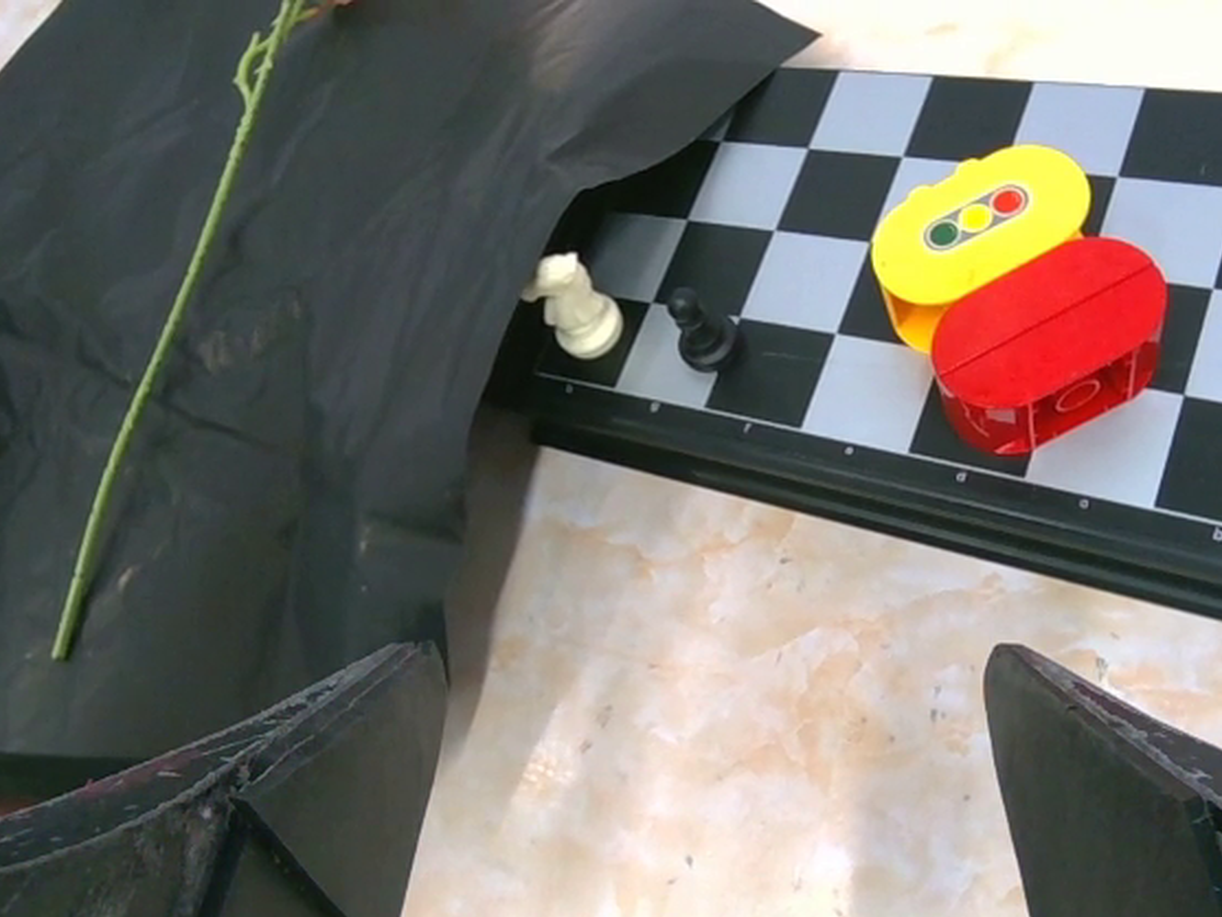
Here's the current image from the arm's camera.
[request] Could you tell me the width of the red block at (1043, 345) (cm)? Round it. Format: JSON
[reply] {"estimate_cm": 6}
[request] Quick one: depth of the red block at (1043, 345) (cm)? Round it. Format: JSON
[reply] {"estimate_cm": 25}
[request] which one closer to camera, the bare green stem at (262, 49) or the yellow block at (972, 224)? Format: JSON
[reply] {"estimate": "yellow block"}
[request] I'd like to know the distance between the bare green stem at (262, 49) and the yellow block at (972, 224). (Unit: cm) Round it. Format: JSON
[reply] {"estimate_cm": 43}
